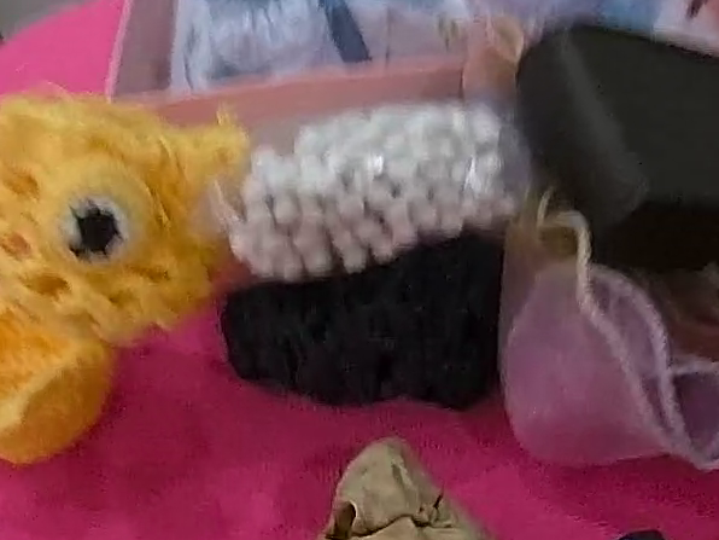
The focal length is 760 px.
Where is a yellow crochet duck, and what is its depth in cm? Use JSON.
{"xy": [95, 239], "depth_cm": 16.8}
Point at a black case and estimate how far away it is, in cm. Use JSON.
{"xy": [691, 157], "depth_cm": 15.3}
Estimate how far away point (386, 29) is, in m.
0.240
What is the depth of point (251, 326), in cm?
18.5
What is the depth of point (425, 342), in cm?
17.3
